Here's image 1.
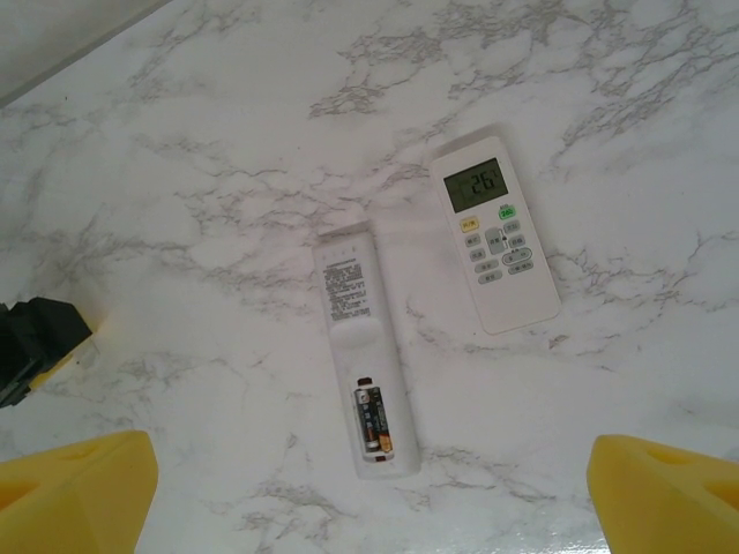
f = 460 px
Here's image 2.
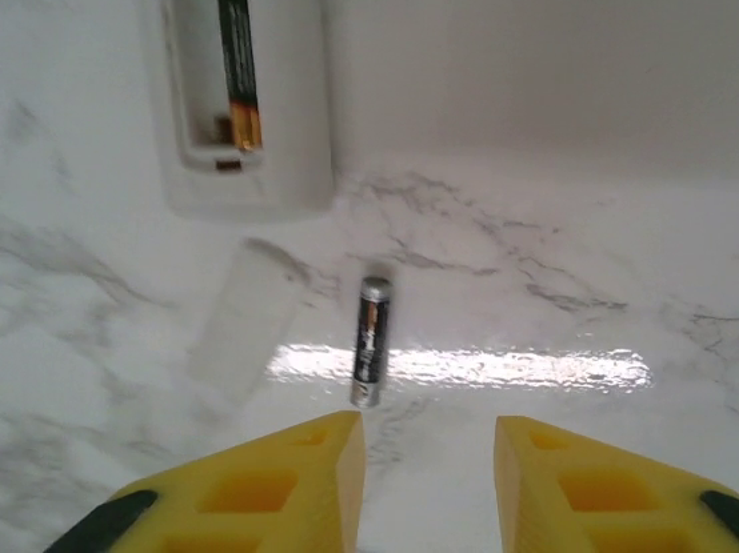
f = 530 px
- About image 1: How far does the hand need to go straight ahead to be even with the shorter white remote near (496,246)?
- around 21.8 centimetres
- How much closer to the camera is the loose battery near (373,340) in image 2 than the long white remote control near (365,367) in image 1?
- 16.8 centimetres
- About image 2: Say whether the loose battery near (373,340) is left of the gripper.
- yes
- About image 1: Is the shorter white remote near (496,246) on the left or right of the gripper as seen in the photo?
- right
